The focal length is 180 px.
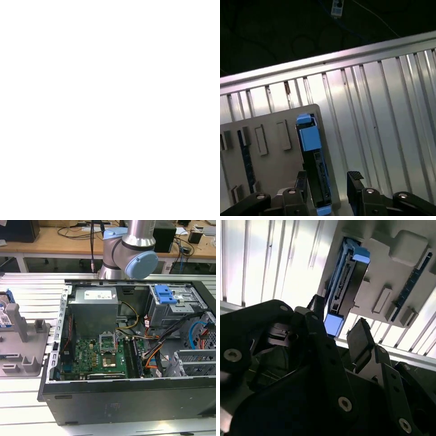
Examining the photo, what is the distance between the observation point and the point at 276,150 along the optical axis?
1.132 feet

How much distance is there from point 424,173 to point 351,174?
304 mm

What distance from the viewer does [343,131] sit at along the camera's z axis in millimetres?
370

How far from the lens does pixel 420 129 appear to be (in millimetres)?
385

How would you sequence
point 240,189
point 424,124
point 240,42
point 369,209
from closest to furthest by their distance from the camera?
point 369,209, point 240,189, point 424,124, point 240,42

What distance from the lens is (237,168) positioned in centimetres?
33.9

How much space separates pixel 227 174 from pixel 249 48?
3.440ft

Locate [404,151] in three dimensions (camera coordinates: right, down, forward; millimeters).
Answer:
(158, 90, 379)

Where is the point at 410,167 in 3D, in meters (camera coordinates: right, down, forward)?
(0.171, 0.124, 0.379)

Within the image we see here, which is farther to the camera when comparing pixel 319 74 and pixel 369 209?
pixel 319 74

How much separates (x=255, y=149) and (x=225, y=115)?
0.095 m

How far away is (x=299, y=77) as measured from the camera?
1.205 ft

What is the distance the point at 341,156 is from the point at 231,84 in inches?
10.78

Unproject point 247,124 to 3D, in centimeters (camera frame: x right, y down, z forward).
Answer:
(-15.9, 3.2, 34.2)

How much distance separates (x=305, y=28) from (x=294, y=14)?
12.1cm

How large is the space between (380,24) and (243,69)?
0.999 meters

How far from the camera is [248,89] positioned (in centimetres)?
35.7

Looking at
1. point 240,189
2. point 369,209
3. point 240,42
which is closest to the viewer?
point 369,209

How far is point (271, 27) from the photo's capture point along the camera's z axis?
119.0 cm

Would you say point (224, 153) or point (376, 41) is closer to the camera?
point (224, 153)

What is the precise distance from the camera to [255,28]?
3.872 ft

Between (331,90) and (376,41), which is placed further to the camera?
(376,41)

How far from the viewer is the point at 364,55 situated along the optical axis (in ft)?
1.278
